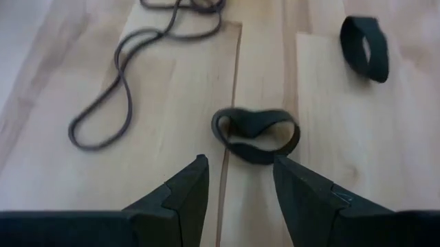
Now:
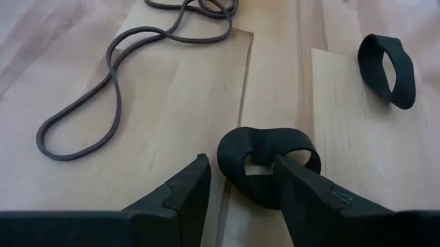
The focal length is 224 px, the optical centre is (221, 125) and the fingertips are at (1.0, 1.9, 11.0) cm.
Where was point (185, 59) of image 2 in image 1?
[182, 54]
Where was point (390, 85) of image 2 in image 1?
[367, 62]
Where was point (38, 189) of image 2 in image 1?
[72, 176]
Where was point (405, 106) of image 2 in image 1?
[380, 80]
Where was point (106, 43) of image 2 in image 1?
[112, 47]
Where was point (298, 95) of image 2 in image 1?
[284, 77]
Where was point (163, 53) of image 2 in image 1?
[162, 50]
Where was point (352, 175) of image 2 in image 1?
[332, 147]
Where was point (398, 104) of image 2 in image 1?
[374, 79]
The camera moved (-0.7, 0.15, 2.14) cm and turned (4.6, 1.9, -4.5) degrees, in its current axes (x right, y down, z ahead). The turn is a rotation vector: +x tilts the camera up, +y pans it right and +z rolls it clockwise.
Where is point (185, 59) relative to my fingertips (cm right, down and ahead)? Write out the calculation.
In image 1: (182, 54)
Lens distortion: small
With the camera's turn undone = (182, 54) rotated by (-4.6, -1.9, 4.5) degrees = (180, 70)
Disparity in y = 70 − 59 = 11 px
Pixels from centre = 70 − 125 = -55 px
Depth = (focal length × move down − pixels from centre × move ahead) ÷ disparity = (224 × 0.15 − (-55) × 2.14) ÷ 11 = (33.6 − (-117.7)) ÷ 11 = 151.3 ÷ 11 = 13.8 cm
Right of the camera = (x − centre x) × depth ÷ focal length = (185 − 221) × 13.8 ÷ 224 = -2.2 cm
Down from the camera = (y − centre y) × depth ÷ focal length = (59 − 125) × 13.8 ÷ 224 = -4.1 cm
From the fingertips = (right, down, depth) − fingertips = (-2.2, -4.1, 13.8) − (1.0, 1.9, 11.0) = (-3.2, -6.0, 2.8) cm
Between the fingers? no
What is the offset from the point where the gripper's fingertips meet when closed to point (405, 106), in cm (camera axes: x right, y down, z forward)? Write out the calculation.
In image 1: (380, 80)
Lens distortion: small
With the camera's turn undone = (380, 80) rotated by (-4.6, -1.9, 4.5) degrees = (370, 111)
Disparity in x = 370 − 405 = -35 px
Pixels from centre = 370 − 221 = 149 px
Depth = (focal length × move right − pixels from centre × move ahead) ÷ disparity = (224 × (-0.7) − 149 × 2.14) ÷ (-35) = (-156.8 − 318.86) ÷ (-35) = -475.66 ÷ (-35) = 13.6 cm
Right of the camera ≈ 11.4 cm
Down from the camera ≈ -1.2 cm
From the fingertips = (right, down, depth) − fingertips = (11.4, -1.2, 13.6) − (1.0, 1.9, 11.0) = (10.4, -3.1, 2.6) cm
Between the fingers? no
